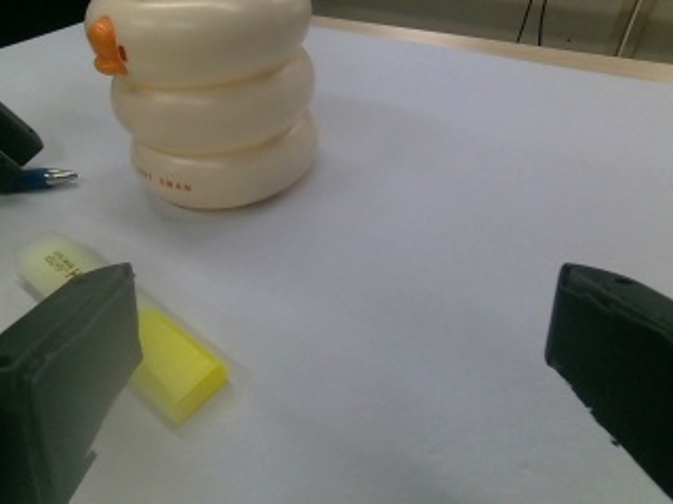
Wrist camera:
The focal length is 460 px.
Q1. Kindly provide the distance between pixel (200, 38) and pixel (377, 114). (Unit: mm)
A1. 158 millimetres

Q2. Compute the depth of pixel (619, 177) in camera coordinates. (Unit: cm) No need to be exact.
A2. 25 centimetres

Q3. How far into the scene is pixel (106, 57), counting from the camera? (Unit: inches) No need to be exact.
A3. 7 inches

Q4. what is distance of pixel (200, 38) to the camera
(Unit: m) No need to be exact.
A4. 0.17 metres

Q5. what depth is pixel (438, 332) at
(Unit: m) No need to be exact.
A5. 0.17 metres

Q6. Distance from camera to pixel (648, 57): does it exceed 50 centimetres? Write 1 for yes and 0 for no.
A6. 1

